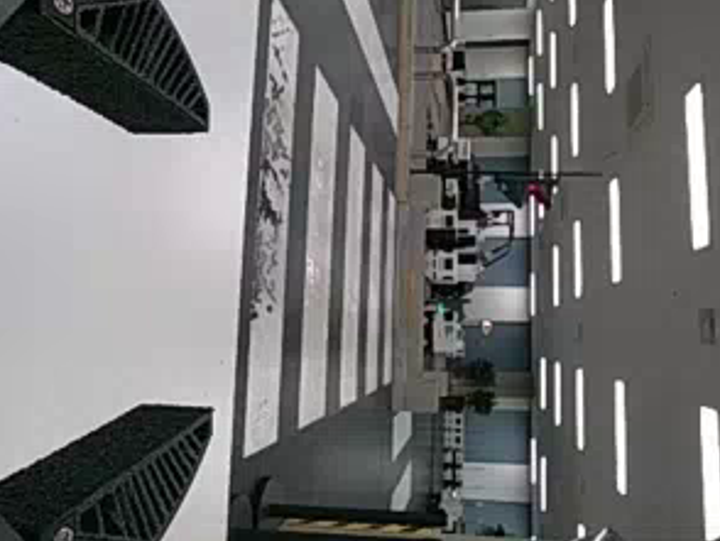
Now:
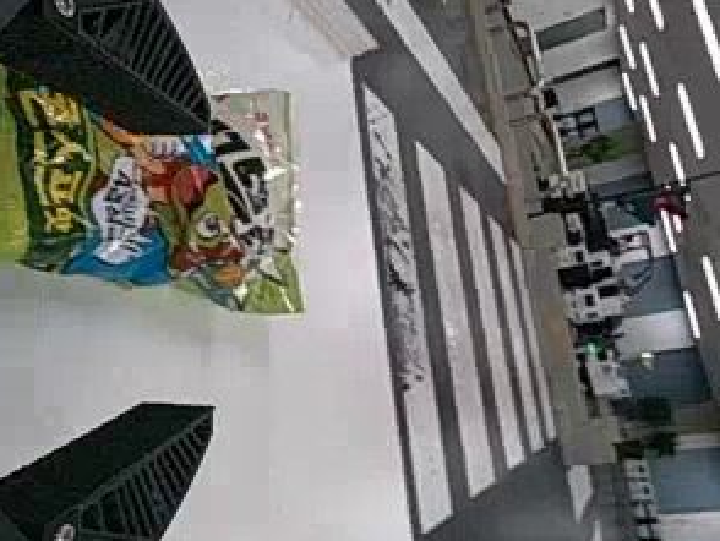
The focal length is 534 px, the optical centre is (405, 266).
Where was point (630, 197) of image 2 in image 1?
[507, 176]
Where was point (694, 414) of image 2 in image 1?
[513, 381]
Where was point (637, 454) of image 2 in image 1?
[458, 407]
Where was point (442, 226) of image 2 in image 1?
[324, 163]
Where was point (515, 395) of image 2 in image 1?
[360, 339]
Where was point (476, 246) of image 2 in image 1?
[354, 189]
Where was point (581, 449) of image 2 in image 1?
[410, 397]
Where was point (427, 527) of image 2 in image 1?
[249, 451]
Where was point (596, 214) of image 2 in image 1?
[473, 185]
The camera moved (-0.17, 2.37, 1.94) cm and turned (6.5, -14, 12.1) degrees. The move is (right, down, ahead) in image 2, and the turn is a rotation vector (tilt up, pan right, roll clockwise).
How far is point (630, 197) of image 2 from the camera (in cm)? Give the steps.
Same point in image 1: (507, 176)
Lens distortion: small
With the camera's turn undone = (507, 176) rotated by (-6.5, 14, -12.1) degrees = (631, 198)
Disparity in x = 631 - 630 = 1 px, too small to triangulate
Depth: about 613.9 cm
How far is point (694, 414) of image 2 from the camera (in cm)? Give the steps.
Same point in image 1: (513, 381)
Lens distortion: small
With the camera's turn undone = (513, 381) rotated by (-6.5, 14, -12.1) degrees = (696, 416)
Disparity in x = 696 - 694 = 2 px, too small to triangulate
Depth: about 1274.2 cm
